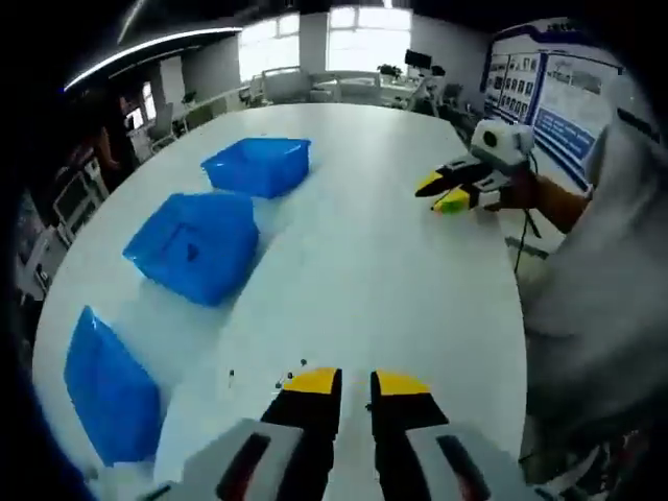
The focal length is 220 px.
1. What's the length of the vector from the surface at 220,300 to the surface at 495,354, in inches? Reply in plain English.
Straight-line distance, the surface at 220,300 to the surface at 495,354: 10.7 inches.
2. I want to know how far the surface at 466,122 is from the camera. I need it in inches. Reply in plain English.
The surface at 466,122 has a depth from the camera of 107.1 inches.
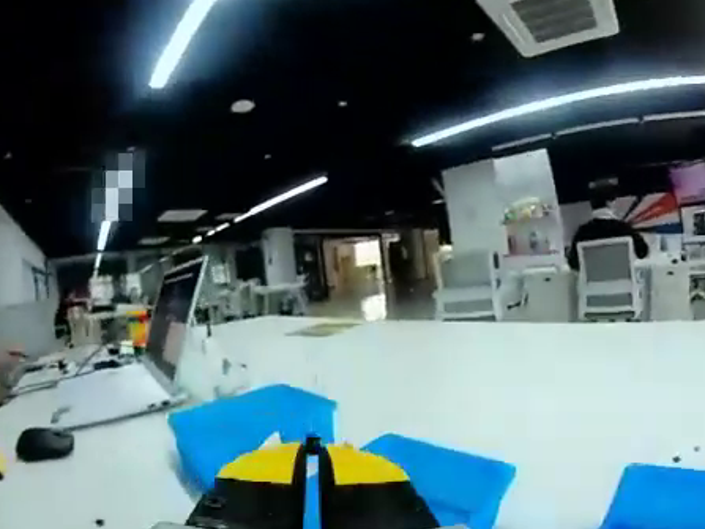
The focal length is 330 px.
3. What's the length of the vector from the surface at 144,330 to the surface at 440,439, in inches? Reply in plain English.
Straight-line distance, the surface at 144,330 to the surface at 440,439: 36.8 inches.
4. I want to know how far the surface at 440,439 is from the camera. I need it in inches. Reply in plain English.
The surface at 440,439 has a depth from the camera of 12.7 inches.
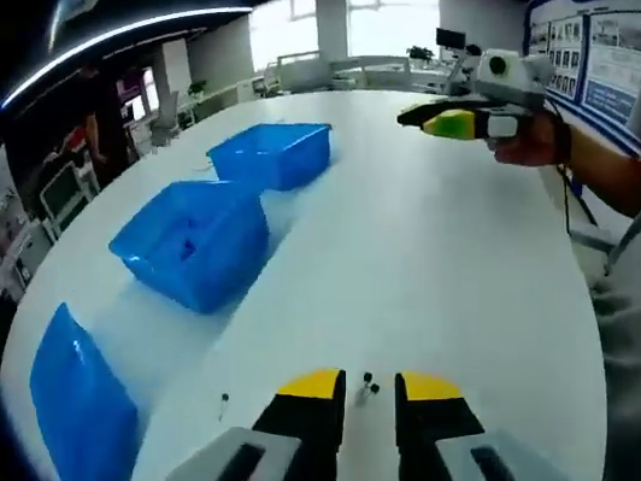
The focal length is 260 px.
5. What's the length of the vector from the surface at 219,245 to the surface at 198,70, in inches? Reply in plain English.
Straight-line distance, the surface at 219,245 to the surface at 198,70: 230.3 inches.
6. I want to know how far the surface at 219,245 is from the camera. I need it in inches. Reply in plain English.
The surface at 219,245 has a depth from the camera of 7.5 inches.
